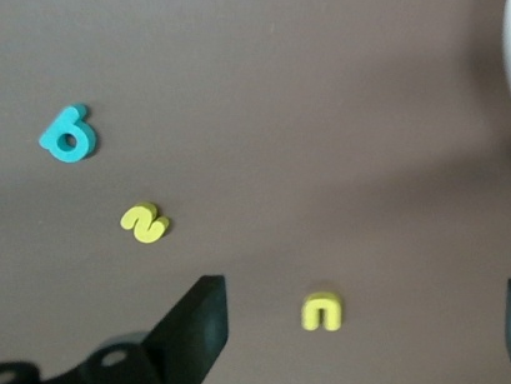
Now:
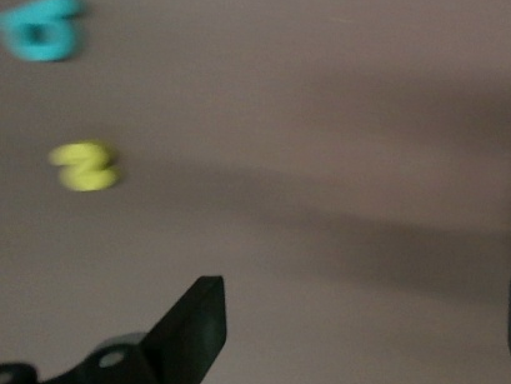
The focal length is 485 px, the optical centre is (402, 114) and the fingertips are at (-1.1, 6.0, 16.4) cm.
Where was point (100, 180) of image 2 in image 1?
[161, 226]
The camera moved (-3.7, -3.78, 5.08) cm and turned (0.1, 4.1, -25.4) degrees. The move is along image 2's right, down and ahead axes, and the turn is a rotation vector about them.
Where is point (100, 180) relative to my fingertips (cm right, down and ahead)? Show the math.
Match in image 1: (161, 226)
Lens distortion: small
With the camera's turn undone = (161, 226) rotated by (-0.1, -4.1, 25.4) degrees = (90, 105)
Parallax in y = 105 - 180 = -75 px
Pixels from centre = 105 - 114 = -9 px
Depth = (focal length * move down - pixels from centre * move ahead) / parallax = (485 * (-3.78) - (-9) * 5.08) / (-75) = (-1833.3 - (-45.72)) / (-75) = -1787.58 / (-75) = 23.8 cm
Right of the camera ≈ -15.1 cm
Down from the camera ≈ 3.2 cm
Offset = (right, down, depth) - fingertips = (-15.1, 3.2, 23.8) - (-1.1, 6.0, 16.4) = (-14.0, -2.8, 7.4) cm
Would closing now pinch that exact spot? no
